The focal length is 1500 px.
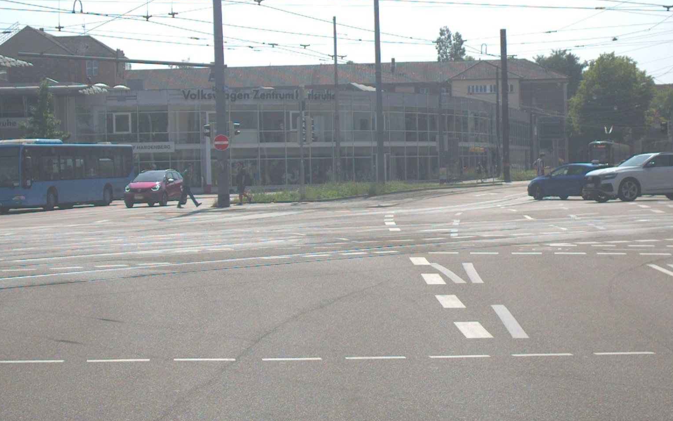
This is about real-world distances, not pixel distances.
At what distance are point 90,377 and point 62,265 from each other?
12084 mm

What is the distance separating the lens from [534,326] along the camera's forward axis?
14.9 m

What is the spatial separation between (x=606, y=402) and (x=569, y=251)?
15.0 metres

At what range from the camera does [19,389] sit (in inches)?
417

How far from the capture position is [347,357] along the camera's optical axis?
12.5 metres

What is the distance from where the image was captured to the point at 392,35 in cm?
7799

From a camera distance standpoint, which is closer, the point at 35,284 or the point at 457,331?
the point at 457,331

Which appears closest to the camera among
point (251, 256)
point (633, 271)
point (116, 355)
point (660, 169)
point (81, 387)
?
point (81, 387)

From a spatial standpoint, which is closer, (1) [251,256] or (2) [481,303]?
(2) [481,303]

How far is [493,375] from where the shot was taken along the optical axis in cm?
1149

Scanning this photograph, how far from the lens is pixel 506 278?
2037 centimetres

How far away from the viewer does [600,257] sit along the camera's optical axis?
78.9 feet

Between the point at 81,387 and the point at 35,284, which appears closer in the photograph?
the point at 81,387

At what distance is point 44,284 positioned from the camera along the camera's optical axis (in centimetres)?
1982

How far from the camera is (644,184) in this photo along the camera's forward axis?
2013 inches

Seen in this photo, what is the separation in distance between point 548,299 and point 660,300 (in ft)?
4.23

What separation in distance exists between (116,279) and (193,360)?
8.24m

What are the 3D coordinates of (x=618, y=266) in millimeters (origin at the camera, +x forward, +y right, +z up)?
(22131, 4146, -822)

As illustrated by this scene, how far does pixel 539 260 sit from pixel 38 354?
12059 millimetres

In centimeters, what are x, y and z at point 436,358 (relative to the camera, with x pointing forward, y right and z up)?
(1236, 83, -121)

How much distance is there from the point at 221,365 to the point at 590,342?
3647 mm

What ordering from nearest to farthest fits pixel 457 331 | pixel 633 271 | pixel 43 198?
pixel 457 331, pixel 633 271, pixel 43 198

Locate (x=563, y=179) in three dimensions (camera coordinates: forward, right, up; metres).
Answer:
(59.34, 8.93, 1.22)
